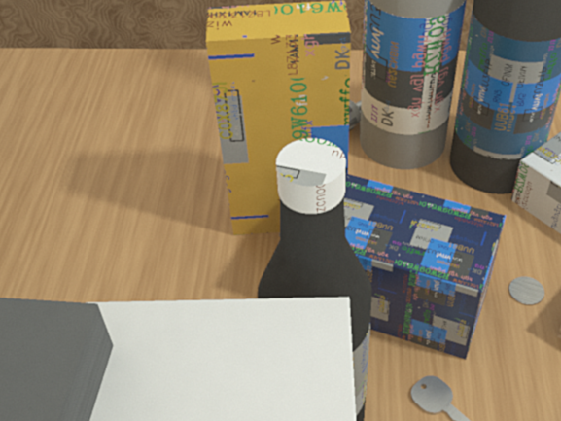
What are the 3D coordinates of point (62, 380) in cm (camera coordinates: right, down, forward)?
(-8.2, 6.4, 29.4)

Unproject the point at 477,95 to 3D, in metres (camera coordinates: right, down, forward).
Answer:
(0.149, -0.087, 0.574)

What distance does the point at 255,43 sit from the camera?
48.2 cm

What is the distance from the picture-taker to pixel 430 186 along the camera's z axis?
2.102 ft

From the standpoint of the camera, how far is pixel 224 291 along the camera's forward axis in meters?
0.577

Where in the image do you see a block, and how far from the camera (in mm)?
(13, 381), 295 mm

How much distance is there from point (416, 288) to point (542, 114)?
7.22 inches

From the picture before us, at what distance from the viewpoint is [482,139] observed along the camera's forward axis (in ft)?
1.956

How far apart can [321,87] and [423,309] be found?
6.38 inches

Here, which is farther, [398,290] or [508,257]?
[508,257]

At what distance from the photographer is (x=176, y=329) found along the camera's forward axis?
345 mm

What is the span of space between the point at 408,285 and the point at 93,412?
23.8 centimetres

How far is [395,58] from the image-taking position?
57.6cm

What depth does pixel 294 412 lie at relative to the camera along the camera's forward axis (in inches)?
12.35

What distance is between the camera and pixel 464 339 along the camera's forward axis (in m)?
0.509

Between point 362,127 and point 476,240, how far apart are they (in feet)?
0.647
